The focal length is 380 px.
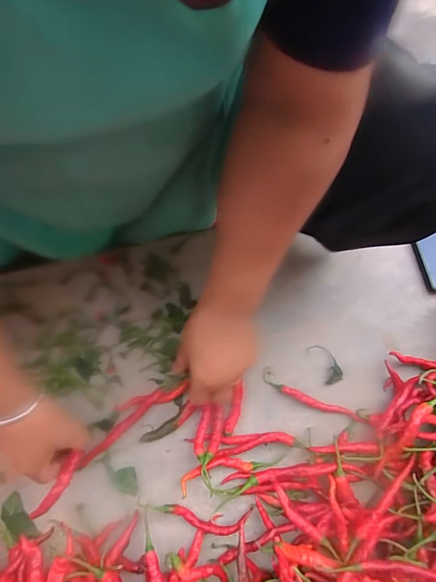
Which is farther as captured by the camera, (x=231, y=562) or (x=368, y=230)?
(x=231, y=562)

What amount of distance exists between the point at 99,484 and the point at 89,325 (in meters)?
0.19

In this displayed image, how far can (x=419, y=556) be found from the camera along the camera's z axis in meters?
0.41

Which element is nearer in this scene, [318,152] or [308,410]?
[318,152]

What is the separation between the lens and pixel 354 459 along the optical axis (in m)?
0.46

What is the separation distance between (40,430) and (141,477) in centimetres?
15.3

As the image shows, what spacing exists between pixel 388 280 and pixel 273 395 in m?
0.23

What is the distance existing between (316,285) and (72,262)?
0.33 meters

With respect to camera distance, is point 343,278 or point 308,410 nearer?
point 308,410

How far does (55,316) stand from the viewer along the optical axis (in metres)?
0.49

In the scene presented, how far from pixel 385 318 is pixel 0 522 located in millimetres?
532

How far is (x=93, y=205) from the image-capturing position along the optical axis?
1.263 ft

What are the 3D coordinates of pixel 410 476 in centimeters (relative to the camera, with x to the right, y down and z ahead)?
(21.9, 21.0, 43.6)

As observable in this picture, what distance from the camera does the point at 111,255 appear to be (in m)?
0.52

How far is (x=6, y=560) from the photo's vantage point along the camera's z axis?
0.43 m

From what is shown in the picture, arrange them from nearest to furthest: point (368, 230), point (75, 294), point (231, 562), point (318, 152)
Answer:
point (318, 152)
point (368, 230)
point (231, 562)
point (75, 294)

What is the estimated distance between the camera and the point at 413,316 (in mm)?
517

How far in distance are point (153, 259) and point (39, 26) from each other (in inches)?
14.41

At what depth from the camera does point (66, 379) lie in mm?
475

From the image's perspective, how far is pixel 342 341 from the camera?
0.51 m

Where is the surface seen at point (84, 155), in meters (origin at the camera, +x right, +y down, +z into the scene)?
(-0.105, -0.107, 0.304)

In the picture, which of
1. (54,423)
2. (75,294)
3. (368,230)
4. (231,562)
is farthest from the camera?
(75,294)

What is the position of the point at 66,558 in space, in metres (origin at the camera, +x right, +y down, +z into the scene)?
(-0.158, 0.278, 0.399)
